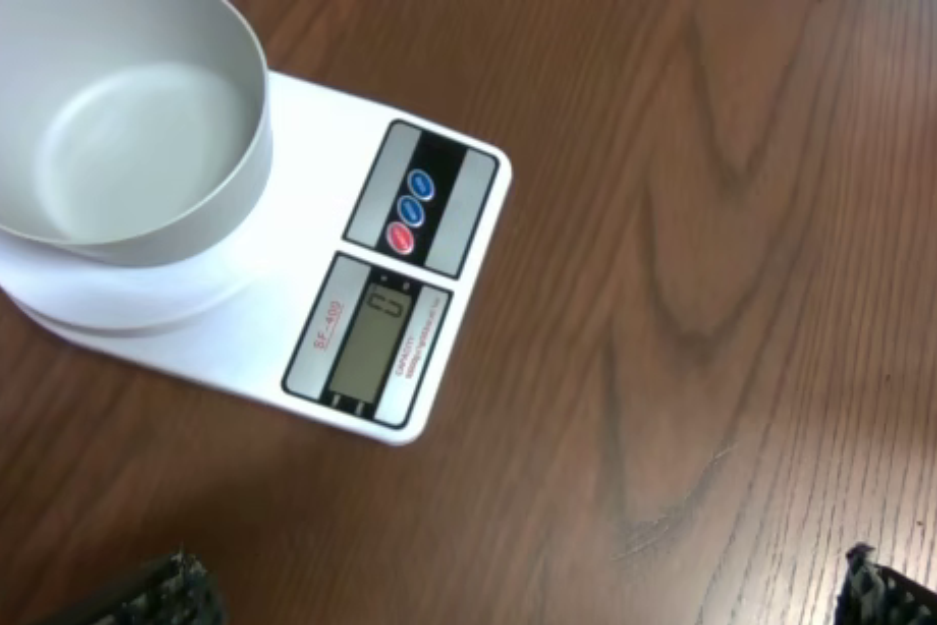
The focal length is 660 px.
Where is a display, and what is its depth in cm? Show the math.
Pixel: (386, 306)
Endpoints: (350, 396), (392, 290)
Size in the image = sqrt((392 - 350)^2 + (396 - 290)^2) = 114 px
True size ≈ 5.2 cm
Depth = focal length * true size / size in the image = 660 * 5.2 / 114 = 30.1 cm
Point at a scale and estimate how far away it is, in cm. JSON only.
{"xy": [304, 318], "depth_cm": 28.9}
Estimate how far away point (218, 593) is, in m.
0.276
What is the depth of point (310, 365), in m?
0.285
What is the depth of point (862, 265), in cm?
34.4
